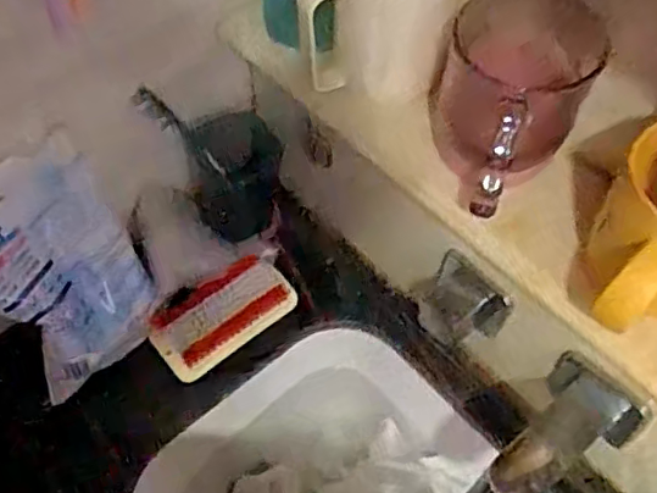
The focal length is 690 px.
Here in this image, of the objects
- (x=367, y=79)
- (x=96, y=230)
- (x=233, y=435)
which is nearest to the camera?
(x=367, y=79)

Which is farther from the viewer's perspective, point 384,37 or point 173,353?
point 173,353

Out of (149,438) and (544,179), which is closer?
(544,179)

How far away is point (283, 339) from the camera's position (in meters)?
0.62

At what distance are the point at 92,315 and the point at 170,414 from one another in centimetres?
11.2

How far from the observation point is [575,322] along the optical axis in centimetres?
41.1

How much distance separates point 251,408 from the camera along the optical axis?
2.059 feet

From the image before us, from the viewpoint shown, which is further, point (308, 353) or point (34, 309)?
point (308, 353)

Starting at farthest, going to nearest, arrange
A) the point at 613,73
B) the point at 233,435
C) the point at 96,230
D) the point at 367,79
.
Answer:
the point at 233,435, the point at 96,230, the point at 367,79, the point at 613,73

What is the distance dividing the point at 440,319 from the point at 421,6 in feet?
0.77

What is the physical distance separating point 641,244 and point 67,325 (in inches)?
16.33

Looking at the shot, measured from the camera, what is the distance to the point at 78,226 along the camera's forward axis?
544 mm

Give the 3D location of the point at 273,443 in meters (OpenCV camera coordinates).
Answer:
(-0.053, 0.187, 0.647)

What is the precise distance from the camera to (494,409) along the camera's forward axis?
0.59 m

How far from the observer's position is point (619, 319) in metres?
0.37

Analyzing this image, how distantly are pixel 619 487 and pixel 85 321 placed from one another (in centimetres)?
43.4

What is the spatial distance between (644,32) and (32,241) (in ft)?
1.44

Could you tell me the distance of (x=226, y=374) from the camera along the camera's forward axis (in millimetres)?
604

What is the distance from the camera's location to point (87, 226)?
55.0 centimetres

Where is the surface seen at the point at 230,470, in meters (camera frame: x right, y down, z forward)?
(-0.091, 0.209, 0.632)

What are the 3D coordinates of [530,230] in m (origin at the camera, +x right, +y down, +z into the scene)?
(0.126, -0.010, 0.441)

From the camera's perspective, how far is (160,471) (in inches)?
23.03

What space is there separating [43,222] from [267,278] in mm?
202
